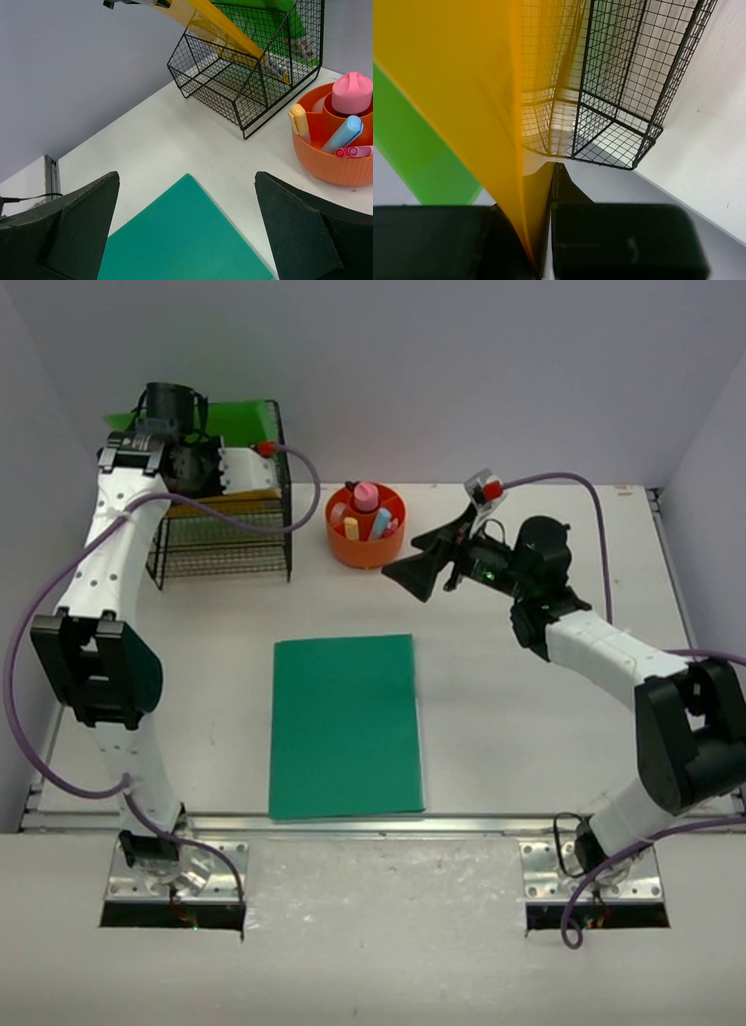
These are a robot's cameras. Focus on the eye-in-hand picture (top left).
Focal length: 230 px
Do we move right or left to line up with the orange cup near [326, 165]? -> right
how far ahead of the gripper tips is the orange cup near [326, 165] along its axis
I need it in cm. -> approximately 10.1 cm
